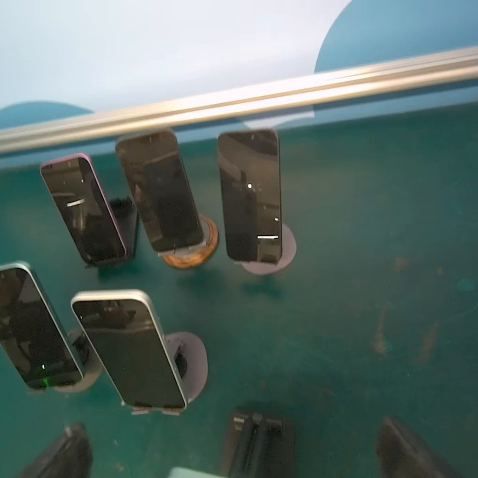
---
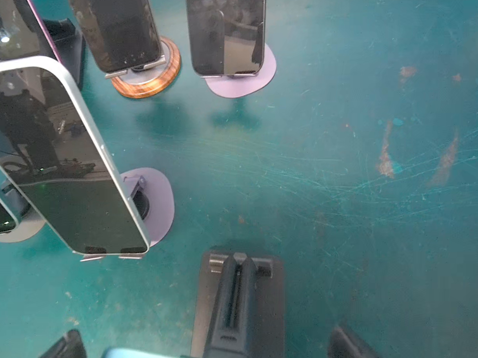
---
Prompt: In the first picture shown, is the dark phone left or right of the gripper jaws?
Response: left

